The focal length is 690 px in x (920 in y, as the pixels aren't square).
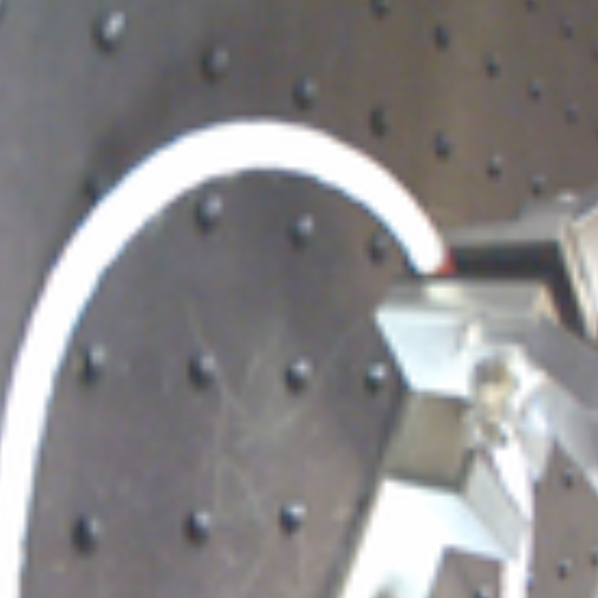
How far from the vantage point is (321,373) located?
6.58 inches

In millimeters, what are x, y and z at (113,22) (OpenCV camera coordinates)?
(-38, -43, 137)

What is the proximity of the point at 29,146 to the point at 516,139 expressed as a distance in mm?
159

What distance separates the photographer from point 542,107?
23.3cm

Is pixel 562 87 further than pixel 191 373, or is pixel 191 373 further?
pixel 562 87

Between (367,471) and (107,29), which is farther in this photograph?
(367,471)

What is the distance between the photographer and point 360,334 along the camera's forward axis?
0.576ft

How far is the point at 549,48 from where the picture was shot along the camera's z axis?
239mm

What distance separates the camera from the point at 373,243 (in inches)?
7.06

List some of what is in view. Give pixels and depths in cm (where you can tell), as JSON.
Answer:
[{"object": "clip", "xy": [458, 458], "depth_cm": 16.4}, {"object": "cable", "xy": [100, 230]}]

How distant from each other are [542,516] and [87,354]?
16.5 cm

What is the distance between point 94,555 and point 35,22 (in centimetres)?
8.1

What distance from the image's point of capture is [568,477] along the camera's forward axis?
9.34 inches

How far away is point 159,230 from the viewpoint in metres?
0.142

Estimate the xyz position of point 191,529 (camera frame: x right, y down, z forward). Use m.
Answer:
(-0.023, 0.037, 0.144)

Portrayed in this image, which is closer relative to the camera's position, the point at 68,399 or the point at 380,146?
the point at 68,399

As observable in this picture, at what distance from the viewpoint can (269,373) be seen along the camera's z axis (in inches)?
6.22

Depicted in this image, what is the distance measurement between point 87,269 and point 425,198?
0.341 feet
